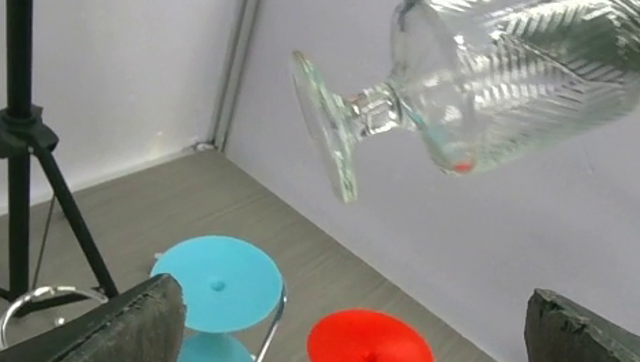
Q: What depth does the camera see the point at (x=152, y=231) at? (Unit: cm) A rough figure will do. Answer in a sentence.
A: The distance between the lens and the point at (x=152, y=231) is 88 cm.
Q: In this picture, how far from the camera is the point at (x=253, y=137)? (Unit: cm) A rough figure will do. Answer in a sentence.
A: The distance from the camera to the point at (x=253, y=137) is 109 cm.
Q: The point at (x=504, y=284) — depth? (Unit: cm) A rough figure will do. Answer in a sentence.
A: Relative to the camera, the point at (x=504, y=284) sits at a depth of 86 cm.
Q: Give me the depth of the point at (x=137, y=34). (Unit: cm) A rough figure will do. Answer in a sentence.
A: In camera coordinates, the point at (x=137, y=34) has a depth of 87 cm.
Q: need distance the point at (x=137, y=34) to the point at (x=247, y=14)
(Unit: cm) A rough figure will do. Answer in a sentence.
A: Measured in 3D, the distance from the point at (x=137, y=34) to the point at (x=247, y=14) is 20 cm.
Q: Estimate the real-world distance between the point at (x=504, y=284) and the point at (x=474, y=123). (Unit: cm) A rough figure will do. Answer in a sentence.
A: The distance of the point at (x=504, y=284) from the point at (x=474, y=123) is about 74 cm.
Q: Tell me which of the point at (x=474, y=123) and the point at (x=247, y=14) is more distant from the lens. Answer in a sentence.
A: Of the point at (x=474, y=123) and the point at (x=247, y=14), the camera is farther from the point at (x=247, y=14).
